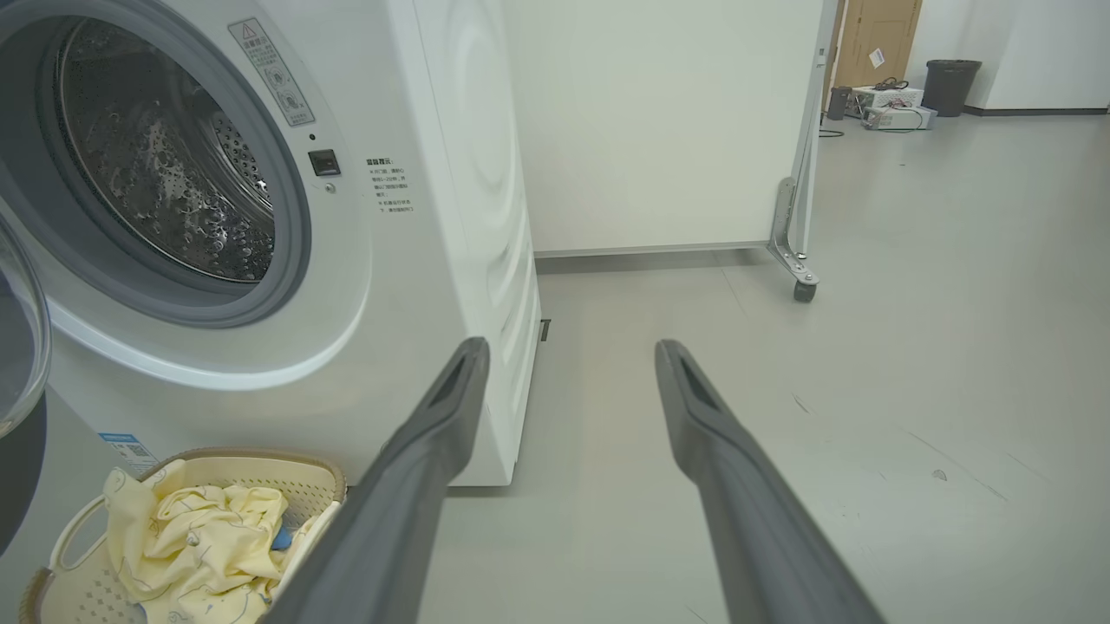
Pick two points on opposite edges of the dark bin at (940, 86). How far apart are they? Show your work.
Physical size ≈ 20.9 cm
Endpoints: (925, 84), (969, 90)
Apparent size = √((969 - 925)² + (90 - 84)²) = 44 px
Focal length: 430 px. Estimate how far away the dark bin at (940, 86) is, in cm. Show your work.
Depth = focal length × physical size / apparent size = 430 × 20.9 / 44 = 204.2 cm
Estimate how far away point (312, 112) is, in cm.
31.1
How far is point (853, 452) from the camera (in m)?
0.550
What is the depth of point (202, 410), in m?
0.477
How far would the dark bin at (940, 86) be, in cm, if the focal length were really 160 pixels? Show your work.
Depth = focal length × physical size / apparent size = 160 × 20.9 / 44 = 76.0 cm
